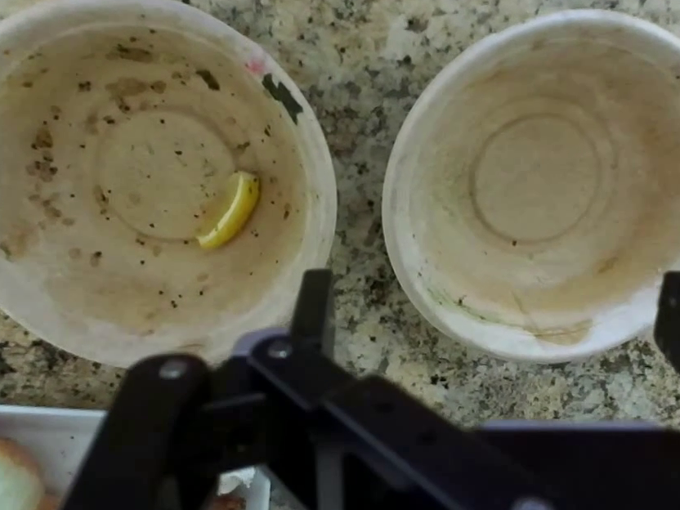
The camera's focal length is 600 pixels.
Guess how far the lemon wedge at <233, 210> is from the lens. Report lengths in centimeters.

37 cm

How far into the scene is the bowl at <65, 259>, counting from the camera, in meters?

0.38 m

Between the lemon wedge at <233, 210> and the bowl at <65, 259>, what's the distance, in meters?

0.11 m

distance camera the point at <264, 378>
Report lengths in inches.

4 in

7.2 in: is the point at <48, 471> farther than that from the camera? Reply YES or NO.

YES

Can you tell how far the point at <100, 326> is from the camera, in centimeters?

37 cm

